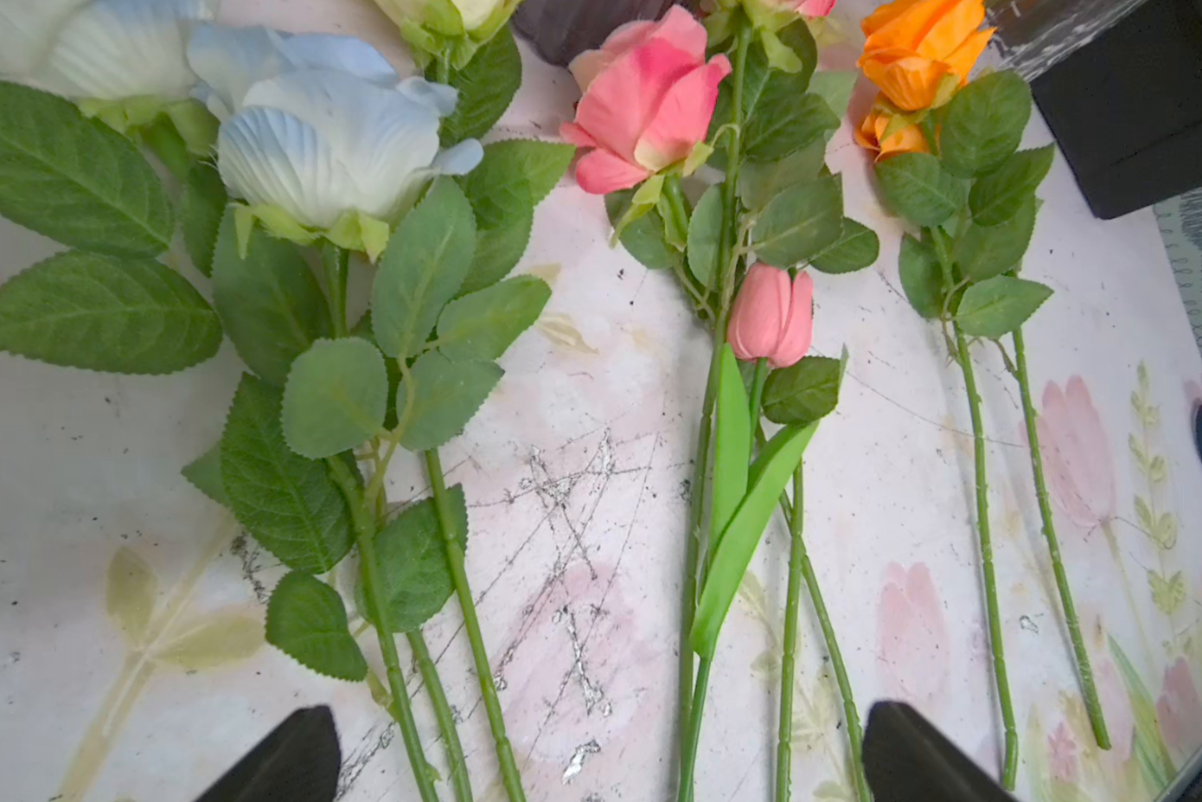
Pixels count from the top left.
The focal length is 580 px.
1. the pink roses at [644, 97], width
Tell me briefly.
I'd estimate 5.5 centimeters.
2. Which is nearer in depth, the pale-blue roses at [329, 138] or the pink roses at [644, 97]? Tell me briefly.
The pale-blue roses is closer.
